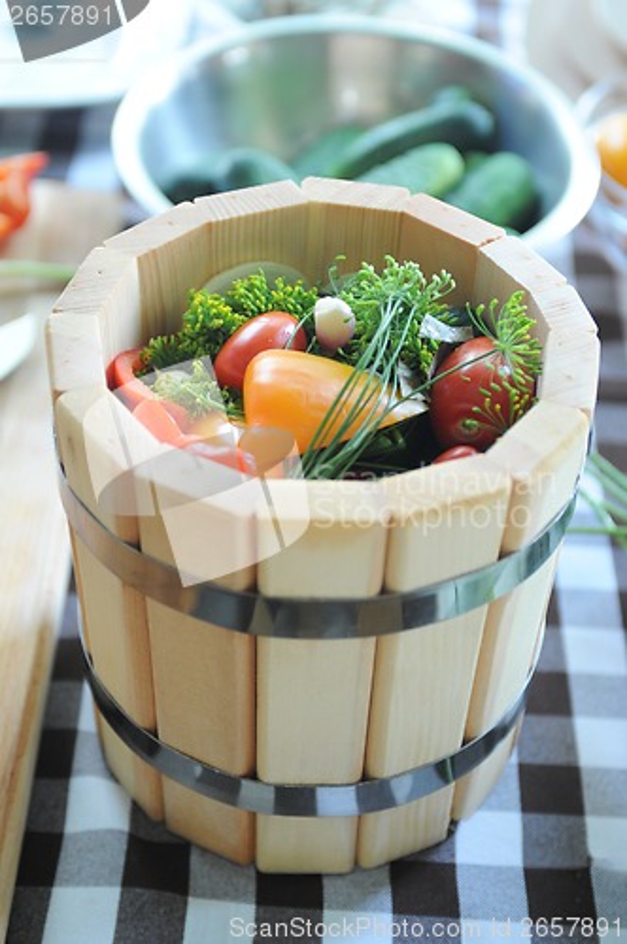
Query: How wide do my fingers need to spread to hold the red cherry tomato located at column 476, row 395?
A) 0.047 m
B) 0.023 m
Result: A) 0.047 m
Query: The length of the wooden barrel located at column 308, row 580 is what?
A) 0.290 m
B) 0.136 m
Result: A) 0.290 m
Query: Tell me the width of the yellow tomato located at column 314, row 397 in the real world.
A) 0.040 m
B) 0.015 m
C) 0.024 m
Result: A) 0.040 m
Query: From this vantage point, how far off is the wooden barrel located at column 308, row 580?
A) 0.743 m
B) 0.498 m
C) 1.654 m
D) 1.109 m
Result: A) 0.743 m
